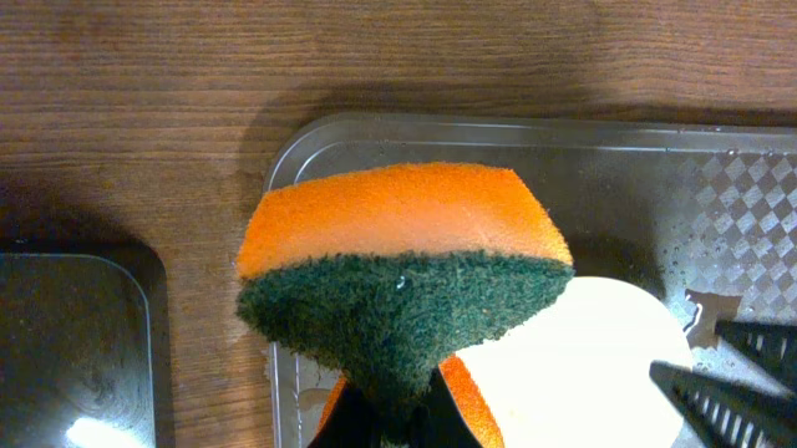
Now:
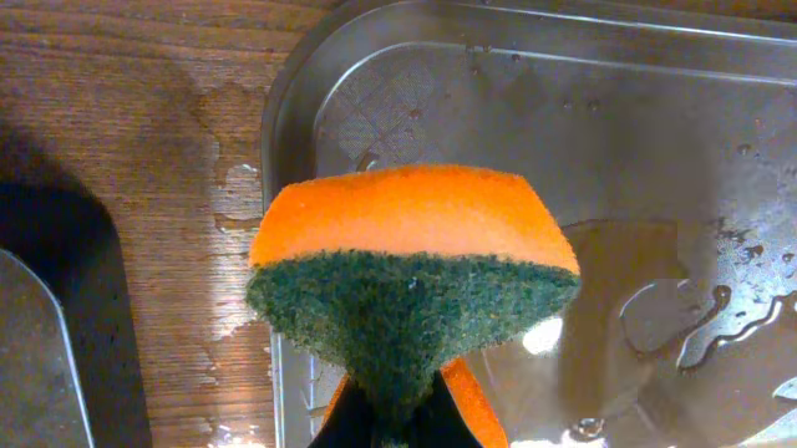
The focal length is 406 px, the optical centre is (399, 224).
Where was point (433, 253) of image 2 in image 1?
moved
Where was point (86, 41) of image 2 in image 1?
[157, 154]
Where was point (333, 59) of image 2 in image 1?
[300, 153]
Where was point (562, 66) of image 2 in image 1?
[432, 147]
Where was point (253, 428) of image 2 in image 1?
[253, 424]
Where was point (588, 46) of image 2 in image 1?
[444, 135]
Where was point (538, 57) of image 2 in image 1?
[417, 143]
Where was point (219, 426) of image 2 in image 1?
[227, 424]
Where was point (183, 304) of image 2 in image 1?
[205, 320]
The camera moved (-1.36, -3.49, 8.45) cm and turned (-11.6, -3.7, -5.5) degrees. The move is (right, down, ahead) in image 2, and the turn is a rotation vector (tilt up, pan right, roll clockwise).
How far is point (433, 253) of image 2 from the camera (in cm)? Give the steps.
In image 1: it moved, so can't triangulate
Depth ≈ 6.8 cm
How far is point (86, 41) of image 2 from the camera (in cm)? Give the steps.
In image 1: (157, 154)
Lens distortion: small
Corrected for the turn = (157, 154) rotated by (11.6, 3.7, 5.5) degrees = (189, 46)
Disparity in x = 189 − 86 = 103 px
Pixels from centre = 189 − 399 = -210 px
Depth = (focal length × move right − pixels from centre × move ahead) ÷ disparity = (406 × (-1.36) − (-210) × 8.45) ÷ 103 = (-552.16 − (-1774.5)) ÷ 103 = 1222.34 ÷ 103 = 11.9 cm
